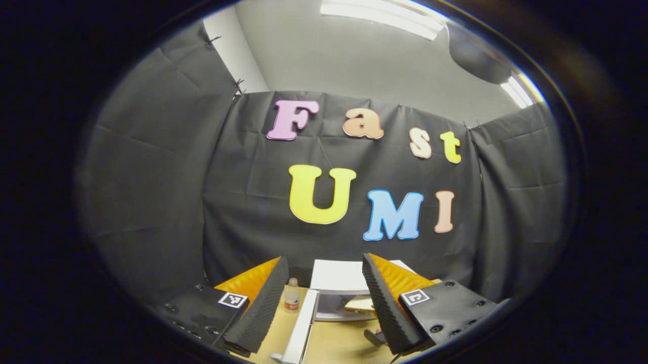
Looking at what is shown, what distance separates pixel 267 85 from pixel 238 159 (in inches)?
91.60

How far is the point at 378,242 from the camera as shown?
0.804 m

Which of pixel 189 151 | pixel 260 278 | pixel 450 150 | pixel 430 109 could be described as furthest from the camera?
pixel 430 109

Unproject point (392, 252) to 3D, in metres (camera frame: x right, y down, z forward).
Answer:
(0.393, 0.435, 0.793)

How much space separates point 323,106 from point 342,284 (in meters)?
1.126

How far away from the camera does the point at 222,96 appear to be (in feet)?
2.577

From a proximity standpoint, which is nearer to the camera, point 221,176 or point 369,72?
point 221,176

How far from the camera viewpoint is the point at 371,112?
3.234 ft

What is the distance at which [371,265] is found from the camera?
12.1 centimetres

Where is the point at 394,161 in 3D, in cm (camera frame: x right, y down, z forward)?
(42.6, -16.9, 90.5)

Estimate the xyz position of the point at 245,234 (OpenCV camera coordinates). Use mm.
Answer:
(-406, 287, 733)

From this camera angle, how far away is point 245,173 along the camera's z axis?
0.814 metres

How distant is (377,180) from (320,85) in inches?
86.73

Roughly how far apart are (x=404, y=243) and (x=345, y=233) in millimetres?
371

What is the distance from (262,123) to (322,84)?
185.8cm

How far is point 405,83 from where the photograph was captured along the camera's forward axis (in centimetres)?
169.0

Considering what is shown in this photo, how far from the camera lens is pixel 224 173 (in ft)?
2.608

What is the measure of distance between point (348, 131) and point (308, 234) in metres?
0.711

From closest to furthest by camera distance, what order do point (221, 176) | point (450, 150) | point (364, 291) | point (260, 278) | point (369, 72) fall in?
point (260, 278)
point (364, 291)
point (221, 176)
point (450, 150)
point (369, 72)

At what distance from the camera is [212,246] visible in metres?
0.703

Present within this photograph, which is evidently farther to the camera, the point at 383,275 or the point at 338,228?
the point at 338,228

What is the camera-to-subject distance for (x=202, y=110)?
654 mm

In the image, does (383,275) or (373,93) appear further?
(373,93)
